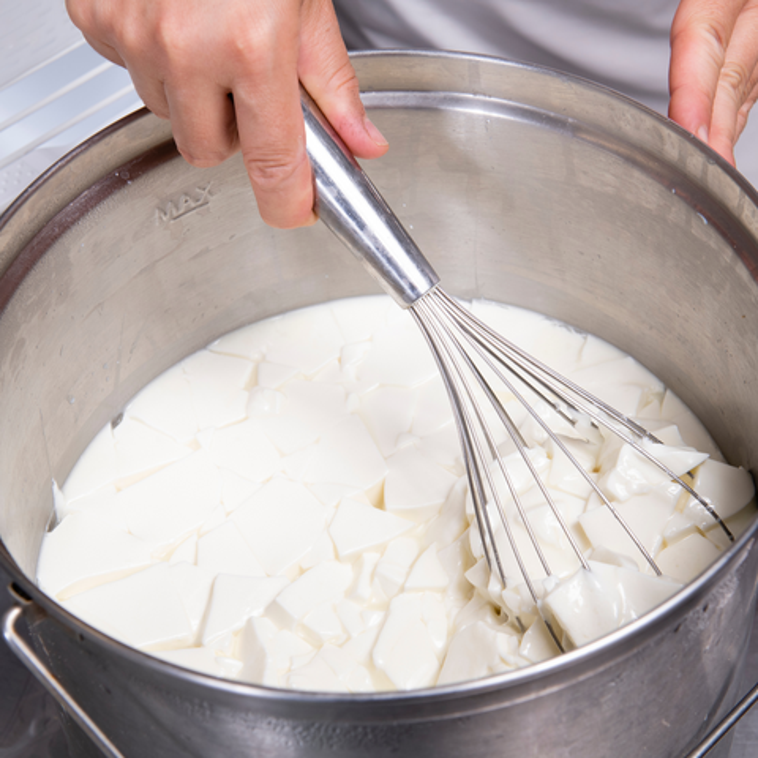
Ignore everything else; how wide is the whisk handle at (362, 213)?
0.8 inches
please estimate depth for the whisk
17.7 inches
